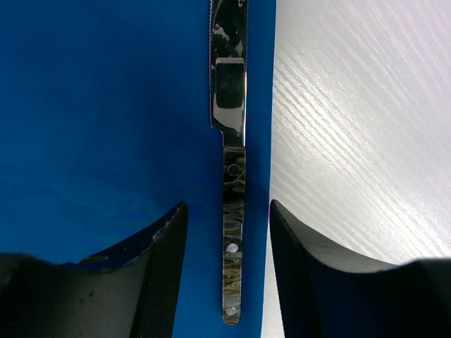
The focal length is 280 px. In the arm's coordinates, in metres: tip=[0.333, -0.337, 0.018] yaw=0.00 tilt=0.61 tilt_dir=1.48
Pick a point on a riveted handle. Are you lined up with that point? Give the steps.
Riveted handle: at (233, 190)
Spot straight below the gripper: (226, 203)
Gap right in the image ≈ 0.004 m
Gap up in the image ≈ 0.007 m
Image right, in the arm's axes = (cos(yaw), sin(yaw)) = (cos(0.00), sin(0.00)) = (1.000, 0.000)
Image up, in the arm's axes = (-sin(yaw), cos(yaw)) = (0.000, 1.000)
Move = gap right × image right + gap up × image up = 0.004 × (1.000, 0.000) + 0.007 × (0.000, 1.000) = (0.004, 0.007) m
New position = tip + move = (0.333, -0.337) + (0.004, 0.007) = (0.337, -0.330) m
Length of the move = √(0.004² + 0.007²) = 0.008 m
Lined up (within 0.02 m)? 0.008 < 0.02, so yes
